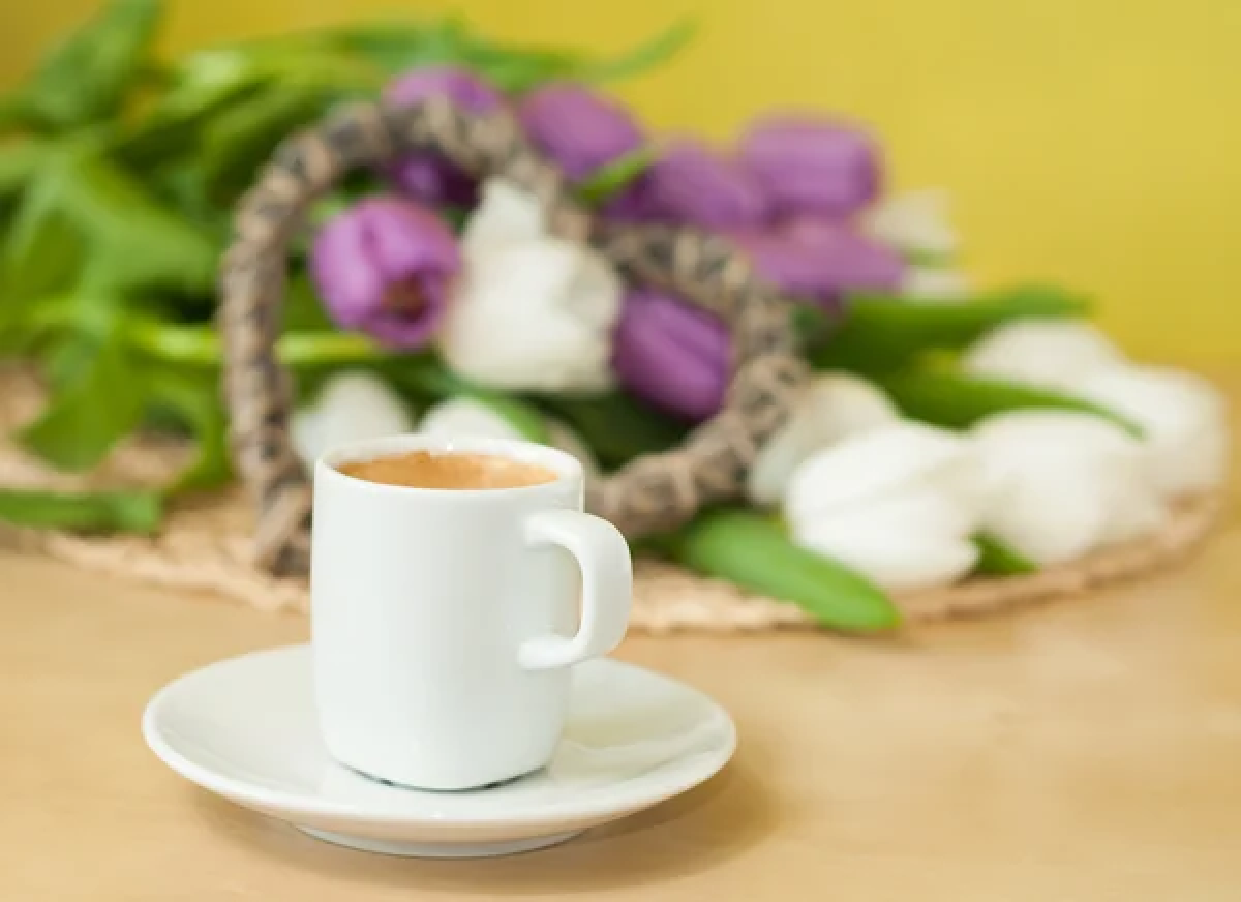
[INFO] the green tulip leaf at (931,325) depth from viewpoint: 85.7 cm.
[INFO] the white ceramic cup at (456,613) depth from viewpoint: 52.8 cm.
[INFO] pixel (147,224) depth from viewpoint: 79.9 cm.
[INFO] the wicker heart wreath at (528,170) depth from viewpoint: 75.5 cm.
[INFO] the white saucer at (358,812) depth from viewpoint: 50.5 cm.
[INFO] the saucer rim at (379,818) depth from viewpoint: 50.6 cm.
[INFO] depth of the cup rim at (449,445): 57.0 cm.
